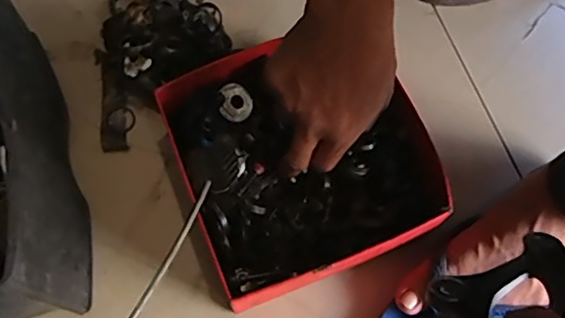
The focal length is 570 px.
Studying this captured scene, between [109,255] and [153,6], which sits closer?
[109,255]

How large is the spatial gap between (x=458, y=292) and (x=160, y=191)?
30.9 centimetres

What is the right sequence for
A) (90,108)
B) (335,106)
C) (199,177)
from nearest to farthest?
(335,106)
(199,177)
(90,108)

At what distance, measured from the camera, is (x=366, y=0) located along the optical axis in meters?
0.381

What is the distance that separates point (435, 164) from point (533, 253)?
0.378 ft

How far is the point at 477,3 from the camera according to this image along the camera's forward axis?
2.083ft

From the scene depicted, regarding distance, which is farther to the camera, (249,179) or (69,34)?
(69,34)

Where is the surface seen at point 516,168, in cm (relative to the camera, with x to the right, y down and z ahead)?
(24.0, 1.0, 57.6)

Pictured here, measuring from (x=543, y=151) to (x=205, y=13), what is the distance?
0.381 m

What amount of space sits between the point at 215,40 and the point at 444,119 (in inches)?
10.09

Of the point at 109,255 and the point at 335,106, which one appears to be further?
the point at 109,255

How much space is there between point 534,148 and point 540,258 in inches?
8.91

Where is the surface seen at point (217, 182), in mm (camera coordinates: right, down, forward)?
(-57, 21, 497)

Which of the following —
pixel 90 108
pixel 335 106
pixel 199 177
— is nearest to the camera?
pixel 335 106

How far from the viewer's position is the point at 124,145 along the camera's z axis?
56.5 cm

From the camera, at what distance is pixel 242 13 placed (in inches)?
24.86

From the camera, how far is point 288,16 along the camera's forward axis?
63.4 cm

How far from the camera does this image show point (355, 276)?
52.1 cm

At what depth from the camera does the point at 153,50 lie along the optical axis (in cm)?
57.0

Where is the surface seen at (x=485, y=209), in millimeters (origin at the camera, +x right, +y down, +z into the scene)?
(189, 47, 523)

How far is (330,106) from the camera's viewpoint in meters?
0.411

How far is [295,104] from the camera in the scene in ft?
1.360
